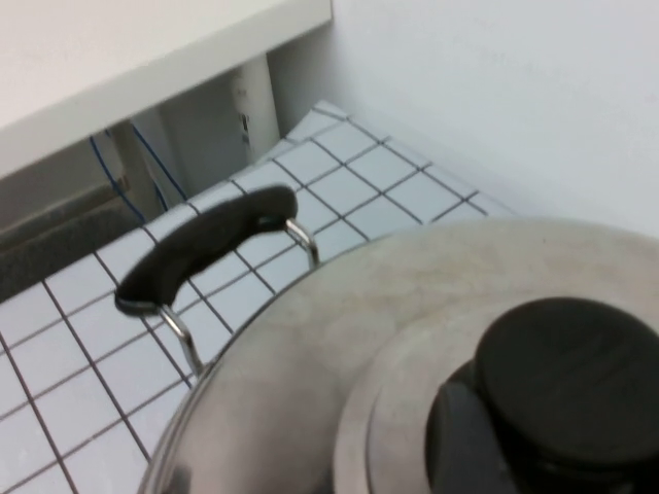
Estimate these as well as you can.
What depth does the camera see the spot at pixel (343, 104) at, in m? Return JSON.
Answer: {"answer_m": 0.610}
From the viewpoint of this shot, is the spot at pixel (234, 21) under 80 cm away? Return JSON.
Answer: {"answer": true}
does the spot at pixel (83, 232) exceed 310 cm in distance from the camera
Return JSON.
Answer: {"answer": false}
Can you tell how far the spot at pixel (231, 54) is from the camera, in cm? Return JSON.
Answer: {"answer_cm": 52.2}
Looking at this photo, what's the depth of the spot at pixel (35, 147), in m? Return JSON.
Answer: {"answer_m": 0.452}
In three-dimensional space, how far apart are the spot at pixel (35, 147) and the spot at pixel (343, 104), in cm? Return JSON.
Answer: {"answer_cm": 28.7}
